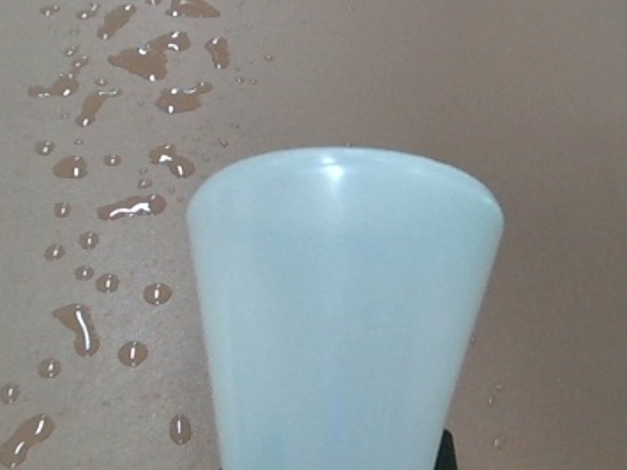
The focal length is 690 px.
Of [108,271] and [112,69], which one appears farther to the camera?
[112,69]

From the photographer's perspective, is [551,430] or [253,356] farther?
[551,430]

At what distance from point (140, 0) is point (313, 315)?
370 mm

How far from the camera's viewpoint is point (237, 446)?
0.409ft

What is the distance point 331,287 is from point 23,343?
24.6 centimetres

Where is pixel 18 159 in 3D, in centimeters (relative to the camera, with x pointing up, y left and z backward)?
(3.9, 15.3, -37.3)

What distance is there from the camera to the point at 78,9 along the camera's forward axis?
0.429 metres

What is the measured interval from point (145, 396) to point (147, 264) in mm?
66

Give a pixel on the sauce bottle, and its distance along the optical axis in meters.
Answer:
(341,375), 0.120 meters

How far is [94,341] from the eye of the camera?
32.8 cm

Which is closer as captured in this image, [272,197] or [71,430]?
[272,197]

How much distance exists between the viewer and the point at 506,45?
444mm

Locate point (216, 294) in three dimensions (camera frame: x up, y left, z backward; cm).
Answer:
(-1.1, 1.8, -13.1)

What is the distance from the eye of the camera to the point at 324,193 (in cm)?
12.5

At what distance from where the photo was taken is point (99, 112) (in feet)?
1.289

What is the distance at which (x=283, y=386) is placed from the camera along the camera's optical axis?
121 millimetres

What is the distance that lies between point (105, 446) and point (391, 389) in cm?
21.9

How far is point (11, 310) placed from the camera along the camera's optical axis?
1.094 ft
